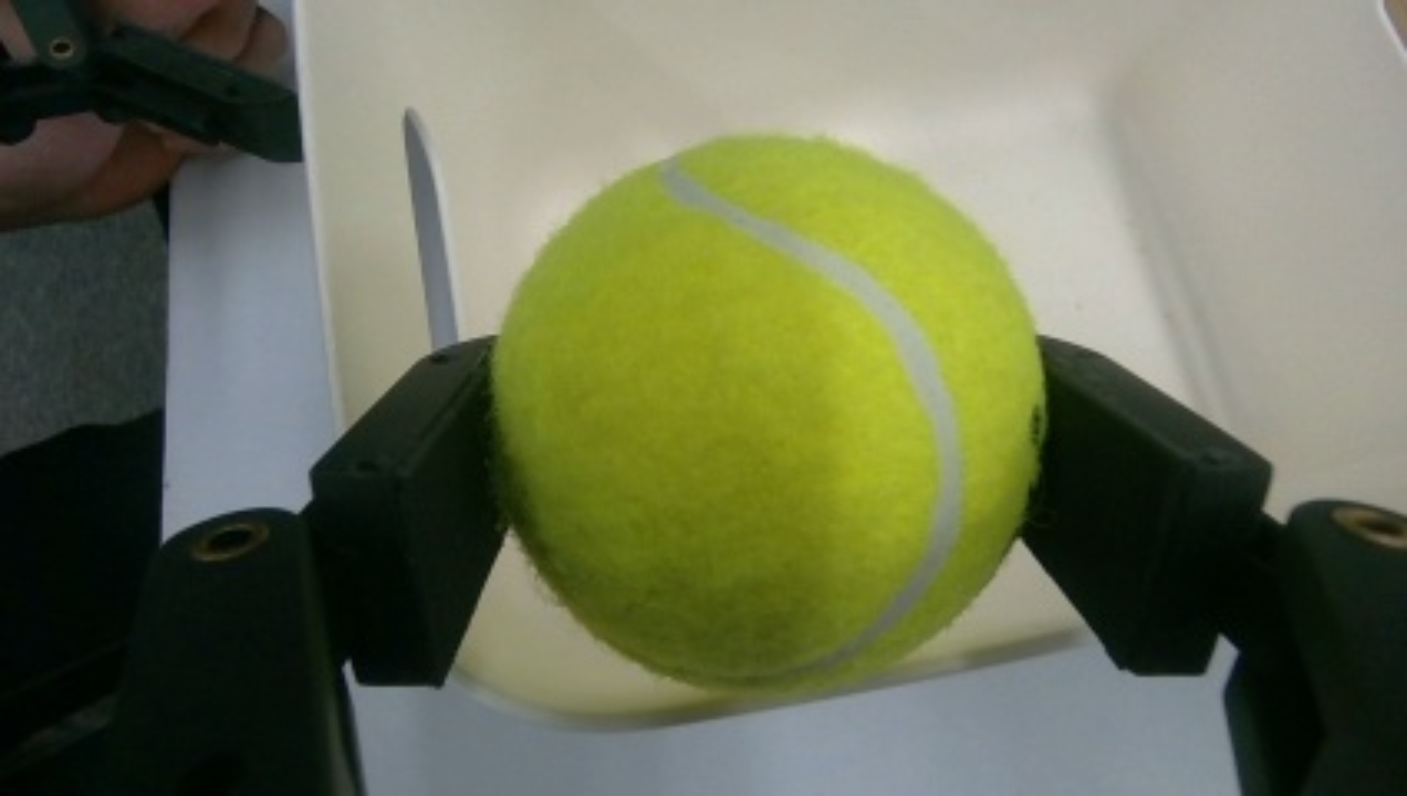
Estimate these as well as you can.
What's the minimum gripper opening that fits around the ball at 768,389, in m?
Approximately 0.062 meters.

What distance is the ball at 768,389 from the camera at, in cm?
Approximately 6.9 centimeters.

